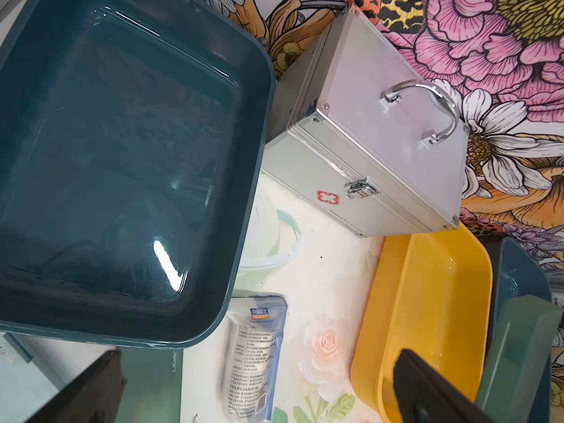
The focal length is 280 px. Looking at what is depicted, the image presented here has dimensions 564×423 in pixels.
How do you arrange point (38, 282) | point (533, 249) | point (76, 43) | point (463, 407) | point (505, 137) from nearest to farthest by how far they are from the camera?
1. point (463, 407)
2. point (38, 282)
3. point (76, 43)
4. point (505, 137)
5. point (533, 249)

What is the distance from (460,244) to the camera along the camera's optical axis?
23.43 inches

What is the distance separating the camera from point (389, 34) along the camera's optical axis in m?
0.358

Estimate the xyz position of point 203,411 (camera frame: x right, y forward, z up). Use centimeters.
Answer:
(-9.5, 33.3, -22.4)

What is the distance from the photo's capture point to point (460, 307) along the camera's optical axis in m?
0.599

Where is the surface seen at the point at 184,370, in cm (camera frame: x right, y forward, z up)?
(-11.6, 32.8, -17.5)

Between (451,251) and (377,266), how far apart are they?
20.7cm

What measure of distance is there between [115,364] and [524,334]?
359 millimetres

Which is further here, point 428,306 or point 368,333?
point 428,306

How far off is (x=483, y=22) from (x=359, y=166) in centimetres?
19.2

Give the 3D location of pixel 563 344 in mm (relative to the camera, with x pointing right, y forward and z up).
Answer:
(673, 733, -298)

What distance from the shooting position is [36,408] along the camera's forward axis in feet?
0.772

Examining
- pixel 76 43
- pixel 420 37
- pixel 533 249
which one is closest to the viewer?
pixel 76 43

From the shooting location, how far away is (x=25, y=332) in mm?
203

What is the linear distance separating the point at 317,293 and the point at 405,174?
212mm

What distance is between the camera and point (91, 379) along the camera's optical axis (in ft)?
0.248

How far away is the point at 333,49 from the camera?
310 mm

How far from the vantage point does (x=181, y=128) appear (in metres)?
0.355

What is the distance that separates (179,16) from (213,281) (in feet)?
0.986

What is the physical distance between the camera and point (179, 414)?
0.299 metres

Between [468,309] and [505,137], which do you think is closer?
[505,137]

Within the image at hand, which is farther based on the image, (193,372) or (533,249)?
(533,249)

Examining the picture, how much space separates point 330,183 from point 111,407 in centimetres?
33.2
